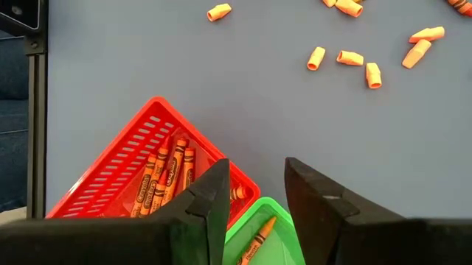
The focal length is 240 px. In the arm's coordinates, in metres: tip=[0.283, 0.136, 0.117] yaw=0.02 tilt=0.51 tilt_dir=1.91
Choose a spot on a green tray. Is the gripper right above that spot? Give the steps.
Green tray: at (279, 251)
Going straight down, the gripper lands at: (268, 166)
Gap right in the picture ≈ 0.008 m
Gap up in the picture ≈ -0.077 m
Picture right, in the arm's axes = (cos(yaw), sin(yaw)) = (cos(0.02), sin(0.02)) = (1.000, 0.020)
Picture up, in the arm's axes = (-sin(yaw), cos(yaw)) = (-0.020, 1.000)
Move = gap right × picture right + gap up × picture up = 0.008 × (1.000, 0.020) + (-0.077) × (-0.020, 1.000) = (0.010, -0.077) m
New position = tip + move = (0.283, 0.136) + (0.010, -0.077) = (0.293, 0.059) m
Length of the move = √(0.010² + (-0.077)²) = 0.078 m
Lined up (within 0.02 m)? 0.078 ≥ 0.02, so no
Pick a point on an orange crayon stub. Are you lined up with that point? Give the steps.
Orange crayon stub: at (151, 159)
Going straight down, the gripper lands at: (268, 166)
Gap right in the picture ≈ -0.113 m
Gap up in the picture ≈ 0.005 m
Picture right, in the arm's axes = (cos(yaw), sin(yaw)) = (cos(0.02), sin(0.02)) = (1.000, 0.020)
Picture up, in the arm's axes = (-sin(yaw), cos(yaw)) = (-0.020, 1.000)
Move = gap right × picture right + gap up × picture up = -0.113 × (1.000, 0.020) + 0.005 × (-0.020, 1.000) = (-0.113, 0.003) m
New position = tip + move = (0.283, 0.136) + (-0.113, 0.003) = (0.170, 0.139) m
Length of the move = √((-0.113)² + 0.003²) = 0.113 m
Lined up (within 0.02 m)? 0.113 ≥ 0.02, so no
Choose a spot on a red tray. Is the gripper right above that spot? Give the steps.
Red tray: at (100, 196)
Going straight down, the gripper lands at: (268, 166)
Gap right in the picture ≈ -0.155 m
Gap up in the picture ≈ -0.030 m
Picture right, in the arm's axes = (cos(yaw), sin(yaw)) = (cos(0.02), sin(0.02)) = (1.000, 0.020)
Picture up, in the arm's axes = (-sin(yaw), cos(yaw)) = (-0.020, 1.000)
Move = gap right × picture right + gap up × picture up = -0.155 × (1.000, 0.020) + (-0.030) × (-0.020, 1.000) = (-0.154, -0.033) m
New position = tip + move = (0.283, 0.136) + (-0.154, -0.033) = (0.129, 0.103) m
Length of the move = √((-0.154)² + (-0.033)²) = 0.157 m
Lined up (within 0.02 m)? 0.157 ≥ 0.02, so no
